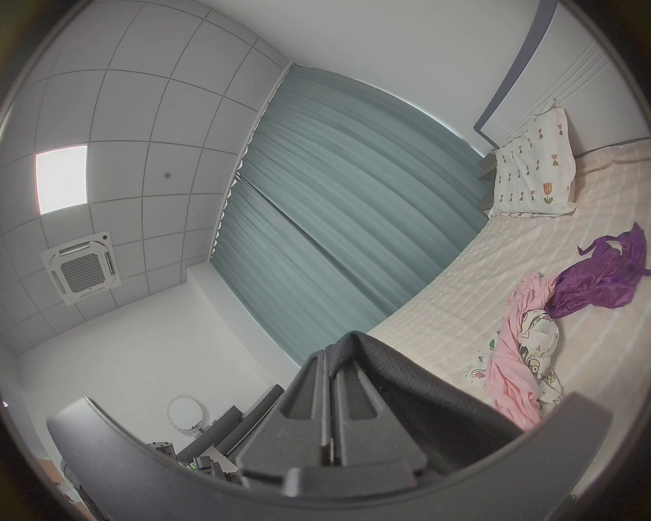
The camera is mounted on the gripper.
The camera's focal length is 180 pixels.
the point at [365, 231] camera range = 1.59 m.
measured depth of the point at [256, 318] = 2.68 m.
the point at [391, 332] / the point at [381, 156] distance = 1.41 m.
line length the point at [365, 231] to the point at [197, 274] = 2.83 m.
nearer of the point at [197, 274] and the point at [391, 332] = The point at [391, 332].
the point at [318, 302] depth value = 2.04 m.
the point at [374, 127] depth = 1.30 m.
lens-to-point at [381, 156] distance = 1.35 m.
